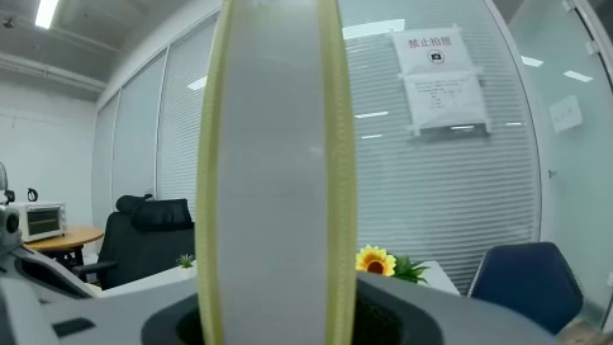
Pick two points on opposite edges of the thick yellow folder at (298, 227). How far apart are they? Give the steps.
Actual size ~ 5.4 cm
Edge pixels: (196, 227), (355, 227)
Size in pixels = 355 - 196 = 159 px
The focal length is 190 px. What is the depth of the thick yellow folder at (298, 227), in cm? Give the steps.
Depth = focal length * actual size / size in pixels = 190 * 5.4 / 159 = 6.5 cm
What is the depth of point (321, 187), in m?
0.06
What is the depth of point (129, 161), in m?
1.53
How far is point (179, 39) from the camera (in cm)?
135.8
